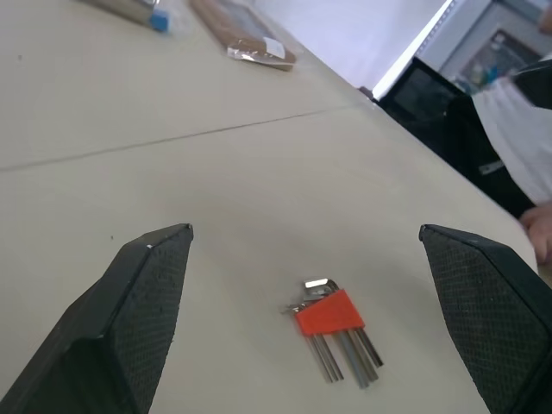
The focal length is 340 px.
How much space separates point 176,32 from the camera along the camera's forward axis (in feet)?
1.42

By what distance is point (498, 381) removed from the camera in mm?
68

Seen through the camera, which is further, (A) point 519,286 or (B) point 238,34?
(B) point 238,34

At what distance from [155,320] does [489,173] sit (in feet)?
2.71

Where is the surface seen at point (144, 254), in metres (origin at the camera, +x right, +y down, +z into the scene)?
(-0.028, 0.010, 0.073)

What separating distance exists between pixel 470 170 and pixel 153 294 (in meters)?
0.83

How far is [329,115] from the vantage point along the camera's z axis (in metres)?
0.52

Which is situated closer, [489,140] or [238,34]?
[238,34]

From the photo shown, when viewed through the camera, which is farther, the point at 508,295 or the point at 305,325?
the point at 305,325

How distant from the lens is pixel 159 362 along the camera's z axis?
76mm

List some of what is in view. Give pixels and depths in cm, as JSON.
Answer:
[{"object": "loose hex key", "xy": [316, 284], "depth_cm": 24.5}]

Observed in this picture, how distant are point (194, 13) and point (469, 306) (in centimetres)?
55.9

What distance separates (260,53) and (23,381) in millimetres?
503

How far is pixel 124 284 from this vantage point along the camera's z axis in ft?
0.21

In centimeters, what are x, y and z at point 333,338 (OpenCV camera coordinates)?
(3.7, 8.4, 21.9)

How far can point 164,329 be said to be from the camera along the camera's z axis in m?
0.08

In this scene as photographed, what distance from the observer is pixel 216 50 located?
463 millimetres

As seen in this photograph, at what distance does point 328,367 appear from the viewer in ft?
0.66
